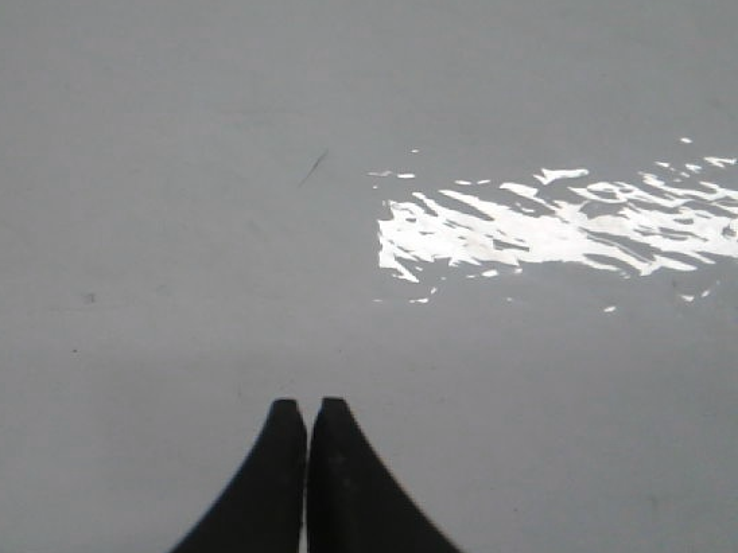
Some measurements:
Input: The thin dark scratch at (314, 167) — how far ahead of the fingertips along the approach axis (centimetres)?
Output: 13.5
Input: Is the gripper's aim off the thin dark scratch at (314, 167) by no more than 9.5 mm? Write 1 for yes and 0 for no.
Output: 0
